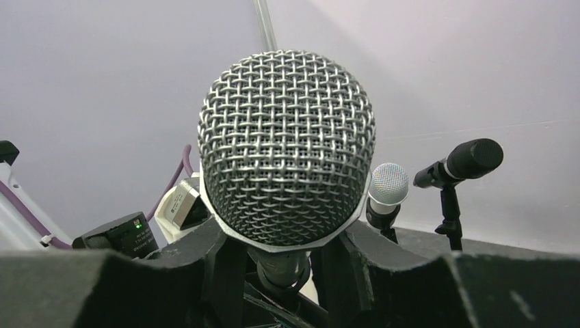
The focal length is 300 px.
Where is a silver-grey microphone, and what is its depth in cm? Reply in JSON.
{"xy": [286, 126], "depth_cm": 7.1}
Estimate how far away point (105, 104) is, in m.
0.702
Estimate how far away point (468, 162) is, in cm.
33.2
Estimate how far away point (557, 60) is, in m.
0.479
